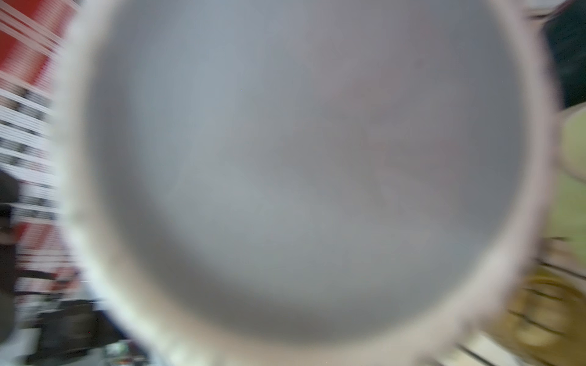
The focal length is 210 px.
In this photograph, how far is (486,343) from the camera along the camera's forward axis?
0.657 feet

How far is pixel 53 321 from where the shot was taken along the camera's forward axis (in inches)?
13.29

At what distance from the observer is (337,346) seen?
8.9 cm

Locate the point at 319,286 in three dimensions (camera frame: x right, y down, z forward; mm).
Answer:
(11, 49, 99)

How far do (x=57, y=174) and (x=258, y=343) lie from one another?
136 mm

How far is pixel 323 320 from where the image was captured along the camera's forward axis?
9.4 cm

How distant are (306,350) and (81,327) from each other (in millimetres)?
532

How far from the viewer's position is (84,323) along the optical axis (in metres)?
0.368

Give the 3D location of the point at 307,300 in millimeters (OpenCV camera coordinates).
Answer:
(4, 43, 76)

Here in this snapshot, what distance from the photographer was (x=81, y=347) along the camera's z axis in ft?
1.162

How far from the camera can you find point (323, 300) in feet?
0.318

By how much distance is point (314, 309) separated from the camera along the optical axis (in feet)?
0.314

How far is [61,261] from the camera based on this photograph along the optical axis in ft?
1.910

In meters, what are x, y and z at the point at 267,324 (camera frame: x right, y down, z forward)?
(-0.014, 0.064, 0.096)
